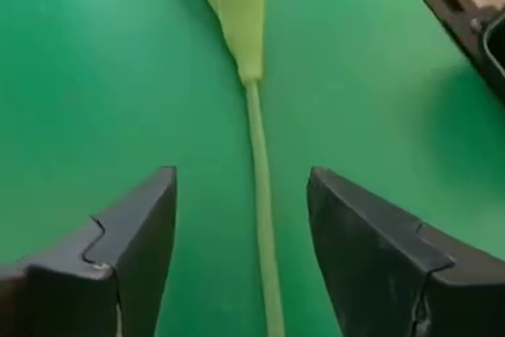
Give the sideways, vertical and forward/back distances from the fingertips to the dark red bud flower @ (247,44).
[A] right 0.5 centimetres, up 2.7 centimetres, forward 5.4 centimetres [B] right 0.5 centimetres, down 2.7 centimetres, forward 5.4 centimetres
A
